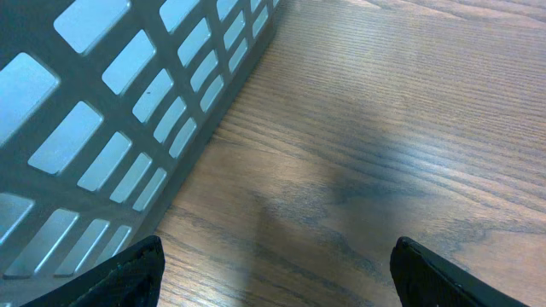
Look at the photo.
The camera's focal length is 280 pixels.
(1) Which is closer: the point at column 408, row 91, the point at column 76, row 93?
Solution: Of the two, the point at column 408, row 91 and the point at column 76, row 93, the one nearest the camera is the point at column 76, row 93.
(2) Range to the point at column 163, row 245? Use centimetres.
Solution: The distance between the lens and the point at column 163, row 245 is 19.0 centimetres.
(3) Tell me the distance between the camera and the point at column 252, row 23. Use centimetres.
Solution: From the viewpoint of this photo, the point at column 252, row 23 is 21.4 centimetres away.
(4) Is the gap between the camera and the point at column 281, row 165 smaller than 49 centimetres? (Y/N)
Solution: Y
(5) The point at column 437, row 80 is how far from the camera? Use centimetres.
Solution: The distance from the camera to the point at column 437, row 80 is 22.7 centimetres.
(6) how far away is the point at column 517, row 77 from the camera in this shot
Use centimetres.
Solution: Relative to the camera, the point at column 517, row 77 sits at a depth of 22.1 centimetres.
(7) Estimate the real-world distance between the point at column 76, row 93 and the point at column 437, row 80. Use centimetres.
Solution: Straight-line distance, the point at column 76, row 93 to the point at column 437, row 80: 24.5 centimetres.
